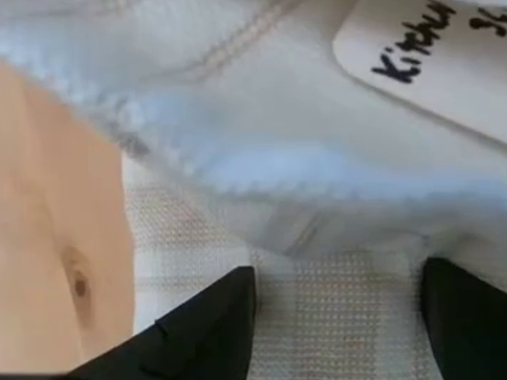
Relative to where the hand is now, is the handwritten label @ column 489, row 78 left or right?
right

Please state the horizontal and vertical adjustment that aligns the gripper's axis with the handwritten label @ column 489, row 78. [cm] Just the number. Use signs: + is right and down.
3.5, -4.8

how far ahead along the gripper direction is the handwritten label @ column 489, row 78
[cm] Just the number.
1.7

